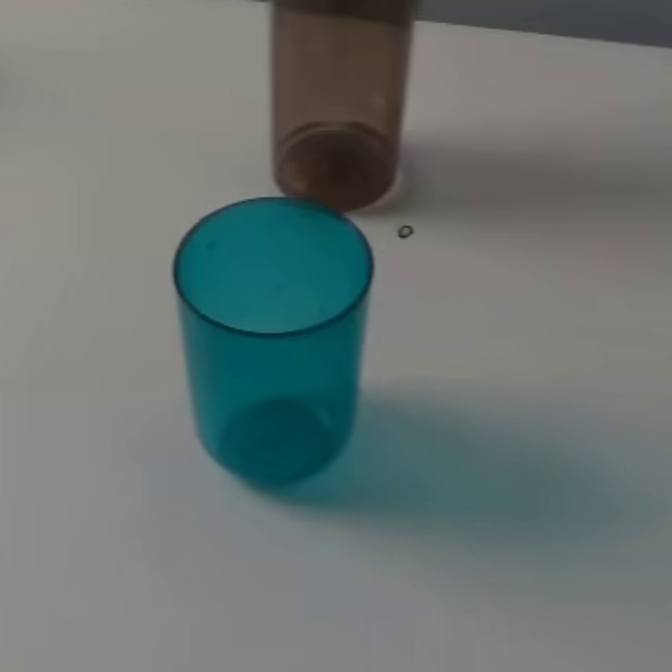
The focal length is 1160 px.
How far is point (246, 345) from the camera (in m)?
0.39
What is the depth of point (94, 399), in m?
0.48
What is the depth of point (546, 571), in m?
0.42
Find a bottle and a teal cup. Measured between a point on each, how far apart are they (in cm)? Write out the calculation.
Bottle: pixel (345, 46), depth ~ 51.1 cm
Teal cup: pixel (270, 343), depth ~ 38.3 cm
Offset across the image ~ 13.5 cm
Depth offset = 51.1 - 38.3 = 12.8 cm
Total distance = sqrt(offset across the image**2 + depth offset**2) = sqrt(13.5**2 + 12.8**2) = 18.6 cm
